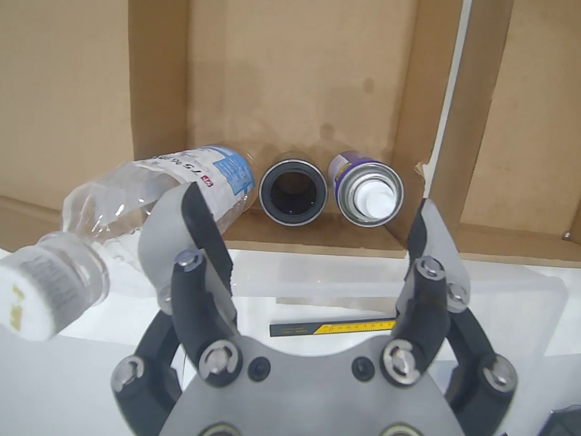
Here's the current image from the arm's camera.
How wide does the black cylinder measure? ~2.0 inches
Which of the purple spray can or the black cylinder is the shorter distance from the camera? the purple spray can
